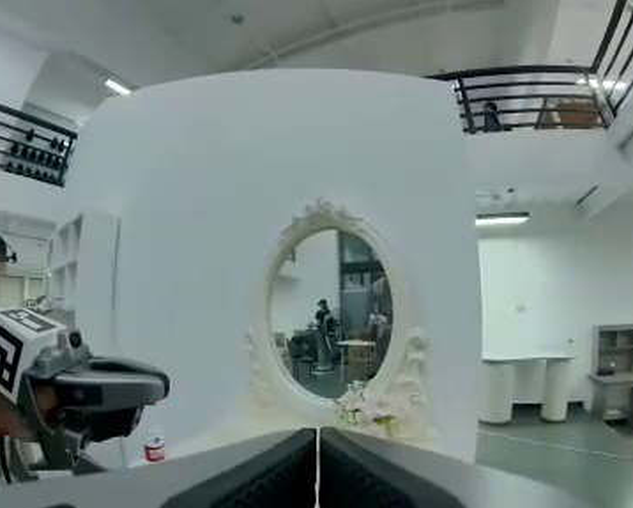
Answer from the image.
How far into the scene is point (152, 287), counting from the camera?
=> It's about 1316 mm away.
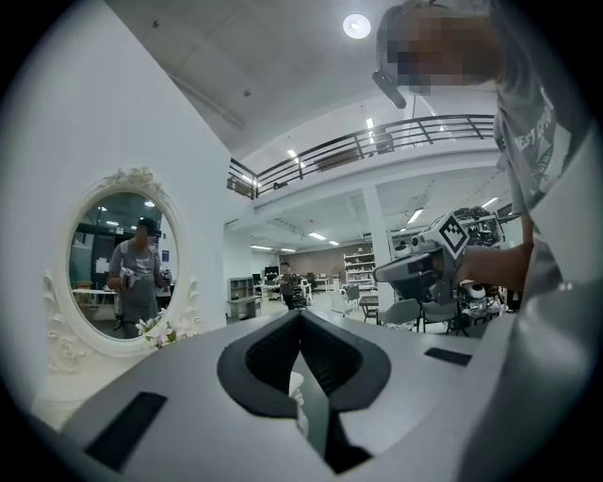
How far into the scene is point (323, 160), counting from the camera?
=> It's about 2617 mm away.
